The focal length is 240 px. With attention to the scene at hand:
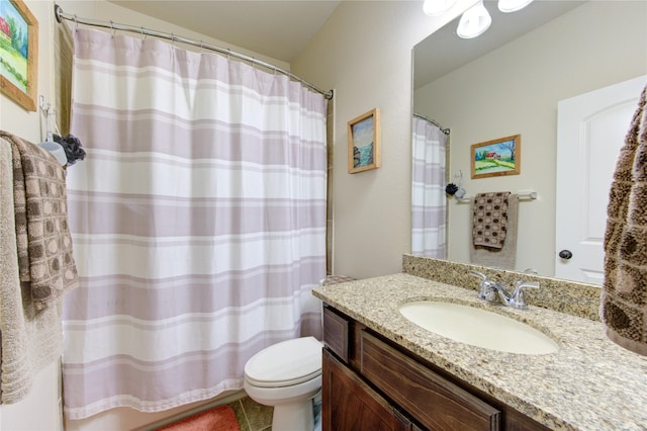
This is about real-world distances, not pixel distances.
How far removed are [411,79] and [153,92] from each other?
1267 mm

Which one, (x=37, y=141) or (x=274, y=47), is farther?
(x=274, y=47)

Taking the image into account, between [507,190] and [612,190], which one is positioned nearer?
[612,190]

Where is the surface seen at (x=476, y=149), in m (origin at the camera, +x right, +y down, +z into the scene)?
(0.63, -0.27, 0.99)

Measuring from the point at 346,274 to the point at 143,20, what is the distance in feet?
7.52

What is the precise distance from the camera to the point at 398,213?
127 centimetres

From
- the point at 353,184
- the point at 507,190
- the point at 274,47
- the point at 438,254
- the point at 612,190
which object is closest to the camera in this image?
the point at 612,190

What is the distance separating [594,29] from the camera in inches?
27.6

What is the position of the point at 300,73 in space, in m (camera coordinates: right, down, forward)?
(-0.20, -1.25, 2.14)

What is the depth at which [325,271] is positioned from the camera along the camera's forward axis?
1.75 metres

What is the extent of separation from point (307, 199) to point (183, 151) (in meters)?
0.78

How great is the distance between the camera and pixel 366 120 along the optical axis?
1448mm

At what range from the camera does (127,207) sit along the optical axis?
1.17 metres

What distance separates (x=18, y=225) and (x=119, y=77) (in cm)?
86

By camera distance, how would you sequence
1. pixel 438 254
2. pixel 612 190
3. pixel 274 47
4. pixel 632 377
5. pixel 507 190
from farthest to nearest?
pixel 274 47 → pixel 438 254 → pixel 507 190 → pixel 632 377 → pixel 612 190

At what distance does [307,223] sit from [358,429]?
114 cm

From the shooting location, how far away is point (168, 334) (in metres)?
1.20

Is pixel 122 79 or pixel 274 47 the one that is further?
pixel 274 47

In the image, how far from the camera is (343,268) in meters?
1.67

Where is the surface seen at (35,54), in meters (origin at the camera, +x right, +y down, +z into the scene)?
(-1.05, -0.59, 0.88)

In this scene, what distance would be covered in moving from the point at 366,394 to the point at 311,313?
98 cm

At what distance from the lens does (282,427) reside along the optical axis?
45.6 inches

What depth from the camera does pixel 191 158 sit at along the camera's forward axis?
1288 mm
